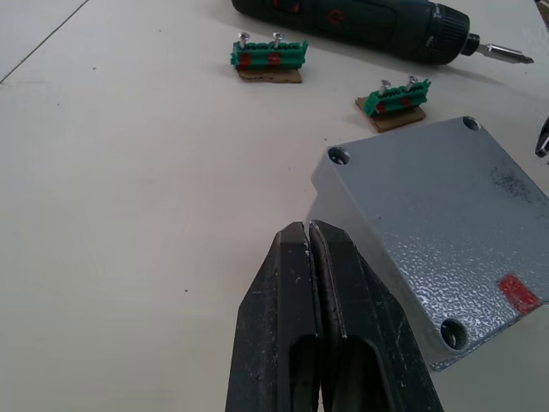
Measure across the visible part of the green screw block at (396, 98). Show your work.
Actual span ≈ 1.4 cm
Endpoints: (394, 87), (399, 109)
Apparent span = sqrt((399 - 394)^2 + (109 - 87)^2) = 23 px
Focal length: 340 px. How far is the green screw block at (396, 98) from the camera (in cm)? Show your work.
Depth = focal length * actual span / apparent span = 340 * 1.4 / 23 = 20.7 cm
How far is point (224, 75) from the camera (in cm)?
20.6
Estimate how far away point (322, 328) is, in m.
0.062
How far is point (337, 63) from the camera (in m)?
0.237
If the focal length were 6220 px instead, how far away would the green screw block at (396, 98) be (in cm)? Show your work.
Depth = focal length * actual span / apparent span = 6220 * 1.4 / 23 = 378.6 cm
